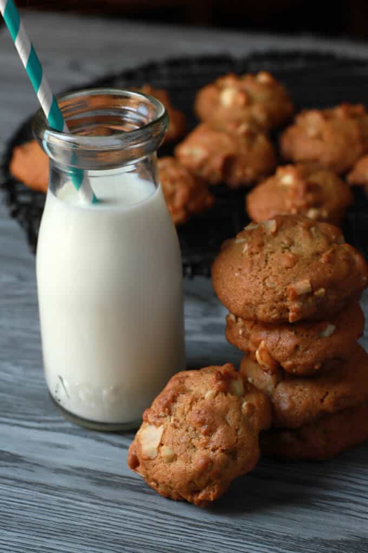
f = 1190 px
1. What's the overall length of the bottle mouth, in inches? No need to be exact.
2 in.
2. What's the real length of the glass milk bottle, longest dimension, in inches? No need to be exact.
6 in.
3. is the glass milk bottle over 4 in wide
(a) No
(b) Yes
(a) No
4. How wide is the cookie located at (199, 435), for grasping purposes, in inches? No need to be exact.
2 in.
